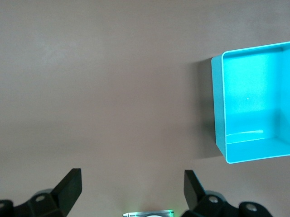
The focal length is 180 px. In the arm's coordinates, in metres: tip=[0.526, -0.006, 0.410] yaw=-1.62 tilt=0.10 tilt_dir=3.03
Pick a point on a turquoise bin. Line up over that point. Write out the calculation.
Turquoise bin: at (217, 104)
Going straight down, the gripper lands at: (142, 100)
Gap right in the image ~ 0.234 m
Gap up in the image ~ -0.009 m
Image right, in the arm's axes = (cos(yaw), sin(yaw)) = (cos(-1.62), sin(-1.62)) = (-0.049, -0.999)
Image up, in the arm's axes = (-sin(yaw), cos(yaw)) = (0.999, -0.049)
Move = gap right * image right + gap up * image up = 0.234 * (-0.049, -0.999) + (-0.009) * (0.999, -0.049) = (-0.020, -0.233) m
New position = tip + move = (0.526, -0.006) + (-0.020, -0.233) = (0.506, -0.239) m
Length of the move = sqrt((-0.020)**2 + (-0.233)**2) = 0.234 m
Already lined up (within 0.02 m)? 0.234 >= 0.02, so no
